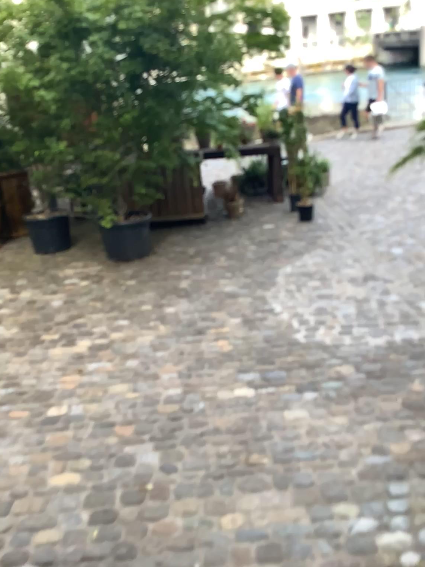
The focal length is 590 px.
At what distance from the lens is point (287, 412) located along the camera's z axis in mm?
2805

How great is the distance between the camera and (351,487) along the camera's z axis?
227 cm

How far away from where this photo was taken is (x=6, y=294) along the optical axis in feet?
15.6

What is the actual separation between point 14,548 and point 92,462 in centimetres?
50

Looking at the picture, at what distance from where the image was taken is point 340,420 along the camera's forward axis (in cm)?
270

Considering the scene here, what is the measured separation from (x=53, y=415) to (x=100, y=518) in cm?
83

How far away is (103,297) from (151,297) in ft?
1.24

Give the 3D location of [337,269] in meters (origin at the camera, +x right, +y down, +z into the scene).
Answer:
(1.01, -0.11, 4.70)

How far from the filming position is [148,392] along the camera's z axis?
3084 millimetres

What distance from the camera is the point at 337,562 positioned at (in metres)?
1.93

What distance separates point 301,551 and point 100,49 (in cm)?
392

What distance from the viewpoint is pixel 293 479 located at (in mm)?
2346

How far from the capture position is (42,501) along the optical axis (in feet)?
7.68

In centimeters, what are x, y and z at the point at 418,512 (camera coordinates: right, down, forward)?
(74, 82, 213)

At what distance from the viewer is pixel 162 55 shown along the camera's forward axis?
4.84m

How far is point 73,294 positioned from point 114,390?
169 centimetres

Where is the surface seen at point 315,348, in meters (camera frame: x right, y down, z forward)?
(0.60, 0.37, 3.43)

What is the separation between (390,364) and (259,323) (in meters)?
0.96
